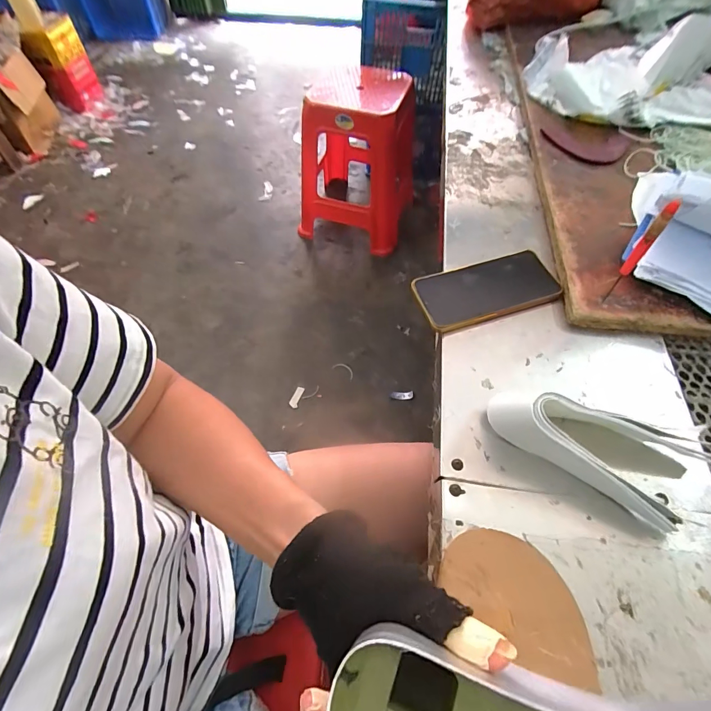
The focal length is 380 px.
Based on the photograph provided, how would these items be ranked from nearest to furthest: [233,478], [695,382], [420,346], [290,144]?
[233,478] → [695,382] → [420,346] → [290,144]

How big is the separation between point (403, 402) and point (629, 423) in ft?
2.809

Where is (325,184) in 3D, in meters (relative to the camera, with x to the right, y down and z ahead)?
(-0.133, -0.769, 1.706)

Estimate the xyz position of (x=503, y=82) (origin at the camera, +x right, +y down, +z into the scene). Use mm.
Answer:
(274, -503, 701)

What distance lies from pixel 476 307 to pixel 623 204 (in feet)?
0.779

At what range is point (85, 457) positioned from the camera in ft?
0.610

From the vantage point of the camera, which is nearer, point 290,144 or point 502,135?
point 502,135

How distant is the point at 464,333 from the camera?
0.420 m

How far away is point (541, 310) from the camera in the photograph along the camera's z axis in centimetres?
43.2

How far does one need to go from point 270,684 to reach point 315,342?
96.0 cm

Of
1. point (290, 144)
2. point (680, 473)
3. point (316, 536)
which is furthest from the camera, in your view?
point (290, 144)

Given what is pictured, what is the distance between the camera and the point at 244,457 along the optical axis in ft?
0.891

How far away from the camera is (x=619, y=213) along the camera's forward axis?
0.483m

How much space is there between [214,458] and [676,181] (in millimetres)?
630

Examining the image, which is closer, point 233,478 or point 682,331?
point 233,478

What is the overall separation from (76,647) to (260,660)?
0.345 metres

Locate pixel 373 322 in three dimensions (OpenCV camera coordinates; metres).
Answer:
(0.063, -0.113, 1.302)

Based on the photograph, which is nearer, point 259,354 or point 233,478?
point 233,478

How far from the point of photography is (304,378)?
1219 millimetres

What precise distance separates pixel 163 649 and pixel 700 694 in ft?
1.156

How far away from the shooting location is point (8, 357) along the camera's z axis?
0.164m

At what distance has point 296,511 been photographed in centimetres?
24.5

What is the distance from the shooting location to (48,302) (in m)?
0.201
